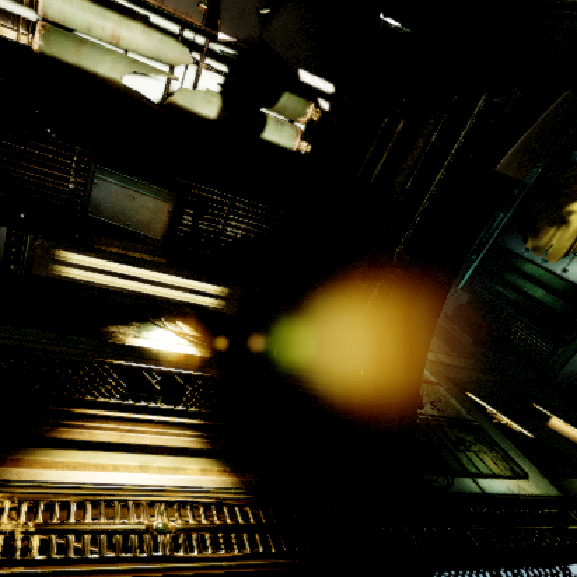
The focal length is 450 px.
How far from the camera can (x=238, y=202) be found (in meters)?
4.87

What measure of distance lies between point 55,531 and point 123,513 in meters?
0.38

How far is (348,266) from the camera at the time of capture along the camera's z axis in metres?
4.54

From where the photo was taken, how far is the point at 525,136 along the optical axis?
10.2 ft

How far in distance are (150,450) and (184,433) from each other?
0.99 feet

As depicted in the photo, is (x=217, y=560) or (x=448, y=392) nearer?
(x=217, y=560)

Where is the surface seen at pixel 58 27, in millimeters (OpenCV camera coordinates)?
(-1878, -2082, 3712)

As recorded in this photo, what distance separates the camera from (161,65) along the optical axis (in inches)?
165

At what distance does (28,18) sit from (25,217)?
1.58 meters

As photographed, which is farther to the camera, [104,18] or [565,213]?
[565,213]

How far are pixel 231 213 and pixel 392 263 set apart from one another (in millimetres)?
1880

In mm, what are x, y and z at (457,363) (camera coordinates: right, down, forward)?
(3173, 1498, 8883)

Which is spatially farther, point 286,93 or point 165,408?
point 286,93

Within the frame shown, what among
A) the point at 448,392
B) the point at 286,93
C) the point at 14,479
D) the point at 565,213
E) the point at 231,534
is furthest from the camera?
the point at 565,213

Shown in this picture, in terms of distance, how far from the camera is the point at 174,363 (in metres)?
3.17

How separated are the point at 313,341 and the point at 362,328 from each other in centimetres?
46

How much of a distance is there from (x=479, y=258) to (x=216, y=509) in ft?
35.5

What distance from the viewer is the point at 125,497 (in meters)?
2.36

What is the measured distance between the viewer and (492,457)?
4695 millimetres

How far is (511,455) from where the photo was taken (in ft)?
16.1

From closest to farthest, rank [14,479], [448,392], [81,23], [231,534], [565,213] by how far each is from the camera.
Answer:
[14,479], [231,534], [81,23], [448,392], [565,213]

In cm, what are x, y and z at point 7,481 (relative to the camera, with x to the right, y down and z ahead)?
(-150, 103, 213)

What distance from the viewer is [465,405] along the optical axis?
5.60 m
